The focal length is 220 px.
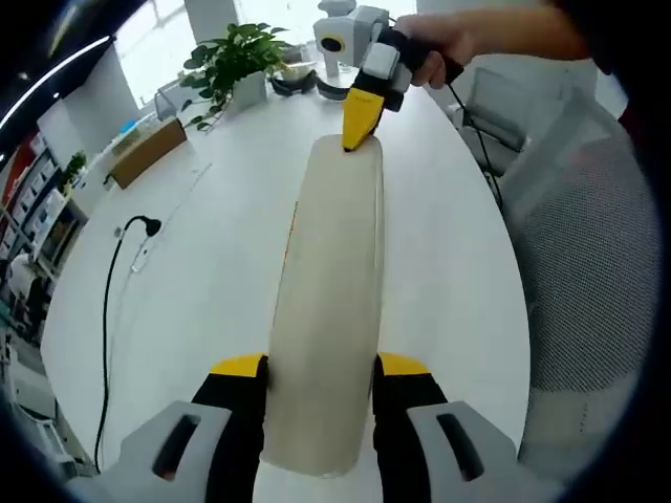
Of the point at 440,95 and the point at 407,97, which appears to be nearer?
the point at 407,97

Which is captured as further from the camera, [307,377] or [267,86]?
[267,86]

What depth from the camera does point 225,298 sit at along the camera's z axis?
0.782ft

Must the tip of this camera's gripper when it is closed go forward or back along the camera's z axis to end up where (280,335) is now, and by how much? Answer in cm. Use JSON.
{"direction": "back", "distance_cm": 2.0}

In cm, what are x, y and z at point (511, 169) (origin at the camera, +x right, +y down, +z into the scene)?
(31.5, -14.7, 26.6)

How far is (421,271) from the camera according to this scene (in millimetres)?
231

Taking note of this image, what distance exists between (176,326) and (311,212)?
0.23m

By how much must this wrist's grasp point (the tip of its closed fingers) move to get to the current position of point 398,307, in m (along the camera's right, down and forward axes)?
(0.074, 0.004, 0.089)

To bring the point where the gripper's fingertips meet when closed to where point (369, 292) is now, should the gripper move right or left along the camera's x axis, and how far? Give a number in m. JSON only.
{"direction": "right", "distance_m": 0.023}

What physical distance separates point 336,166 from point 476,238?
220mm

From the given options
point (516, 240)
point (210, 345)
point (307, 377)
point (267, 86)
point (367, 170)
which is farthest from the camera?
point (267, 86)

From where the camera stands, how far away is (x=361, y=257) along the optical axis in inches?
4.46

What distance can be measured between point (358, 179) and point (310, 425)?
144 mm

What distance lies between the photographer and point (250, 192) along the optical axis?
0.34m

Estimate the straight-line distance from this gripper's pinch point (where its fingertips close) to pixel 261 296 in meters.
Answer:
0.13

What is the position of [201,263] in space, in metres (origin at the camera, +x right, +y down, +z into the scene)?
(-0.174, 0.013, 0.270)

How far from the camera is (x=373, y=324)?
103mm

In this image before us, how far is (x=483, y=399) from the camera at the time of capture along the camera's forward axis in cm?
14.4

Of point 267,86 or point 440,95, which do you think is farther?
point 440,95

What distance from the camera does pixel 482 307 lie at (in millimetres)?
198

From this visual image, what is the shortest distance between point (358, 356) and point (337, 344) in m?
0.01

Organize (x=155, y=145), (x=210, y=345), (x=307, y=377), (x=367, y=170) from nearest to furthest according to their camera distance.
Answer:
(x=307, y=377)
(x=367, y=170)
(x=210, y=345)
(x=155, y=145)

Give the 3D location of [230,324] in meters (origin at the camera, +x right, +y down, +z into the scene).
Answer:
(-0.109, 0.077, 0.220)

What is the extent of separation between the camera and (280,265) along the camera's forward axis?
25.5cm

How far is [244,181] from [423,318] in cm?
34.6

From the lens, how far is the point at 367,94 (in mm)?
172
